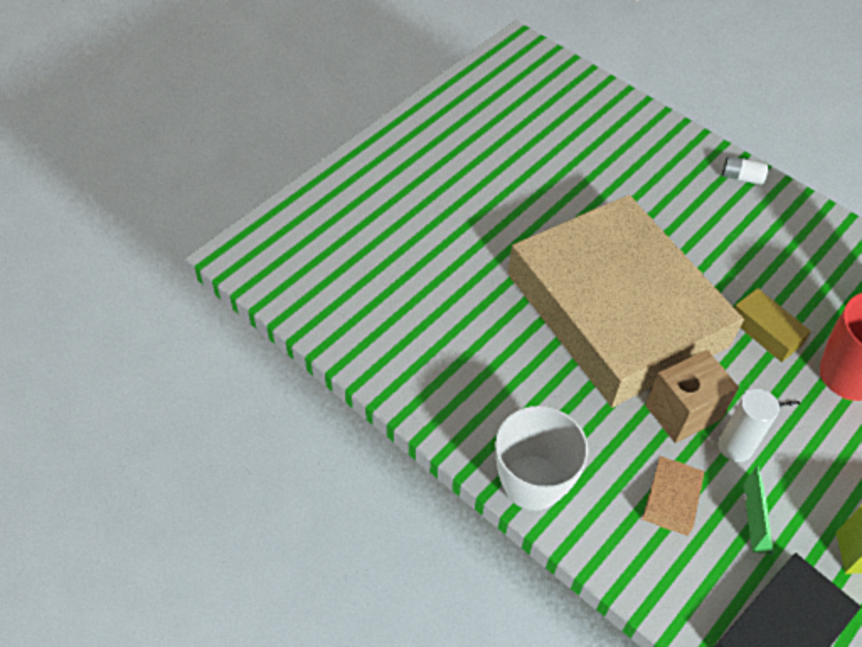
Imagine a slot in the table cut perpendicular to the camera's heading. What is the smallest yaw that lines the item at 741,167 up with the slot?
Roughly 14°.
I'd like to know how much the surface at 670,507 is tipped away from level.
Roughly 15°.
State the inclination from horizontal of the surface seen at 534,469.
Roughly 0°.
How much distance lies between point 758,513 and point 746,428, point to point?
Roughly 3.2 inches.
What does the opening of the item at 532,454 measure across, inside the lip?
Roughly 3.3 inches.
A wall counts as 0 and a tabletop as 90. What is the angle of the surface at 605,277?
Roughly 90°.
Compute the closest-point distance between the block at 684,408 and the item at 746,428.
Roughly 0.6 inches.
